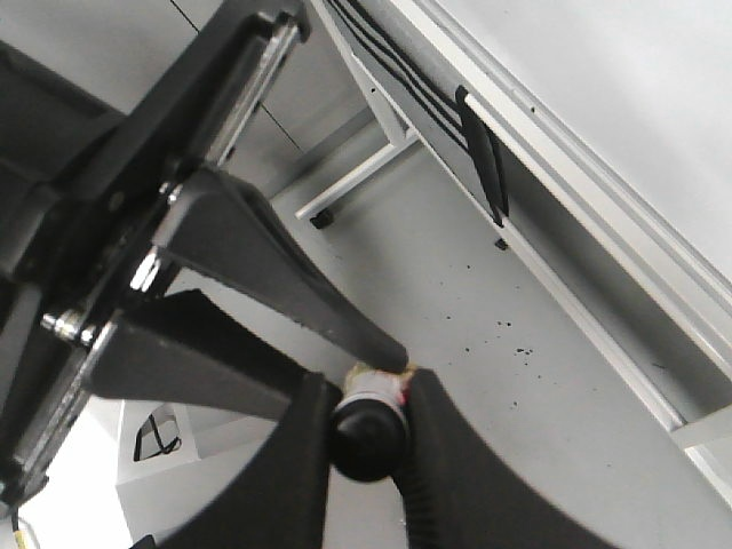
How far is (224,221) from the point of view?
5.38 inches

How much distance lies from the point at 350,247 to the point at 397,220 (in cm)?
12.7

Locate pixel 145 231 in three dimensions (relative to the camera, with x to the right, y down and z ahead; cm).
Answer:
(-6.0, -0.8, 14.9)

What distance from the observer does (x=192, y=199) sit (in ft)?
0.442

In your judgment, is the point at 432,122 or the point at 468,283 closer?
the point at 432,122

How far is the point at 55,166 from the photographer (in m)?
0.128

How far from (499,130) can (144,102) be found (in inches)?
13.85

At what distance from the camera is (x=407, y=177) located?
131.8 cm

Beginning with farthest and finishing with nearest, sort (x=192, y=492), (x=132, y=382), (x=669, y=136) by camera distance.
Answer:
(x=192, y=492) → (x=669, y=136) → (x=132, y=382)

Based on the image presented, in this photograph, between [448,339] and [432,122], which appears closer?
[432,122]

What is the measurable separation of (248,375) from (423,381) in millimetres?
57

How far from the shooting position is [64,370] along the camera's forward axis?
6.03 inches

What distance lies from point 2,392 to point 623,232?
313 mm

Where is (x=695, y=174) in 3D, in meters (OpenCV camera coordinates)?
(0.131, -0.035, 0.227)

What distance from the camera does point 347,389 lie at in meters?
0.125

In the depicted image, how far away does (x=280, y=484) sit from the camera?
7.4 cm

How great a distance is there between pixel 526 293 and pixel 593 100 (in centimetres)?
90.9

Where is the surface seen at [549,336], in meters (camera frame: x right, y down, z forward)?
(0.347, 0.144, 1.090)

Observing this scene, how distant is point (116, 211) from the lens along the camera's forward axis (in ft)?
0.467

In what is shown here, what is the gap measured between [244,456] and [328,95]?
76.1cm

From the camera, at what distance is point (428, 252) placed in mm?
1243

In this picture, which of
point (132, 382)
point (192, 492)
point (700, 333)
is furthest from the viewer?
point (192, 492)

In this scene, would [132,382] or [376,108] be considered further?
[376,108]
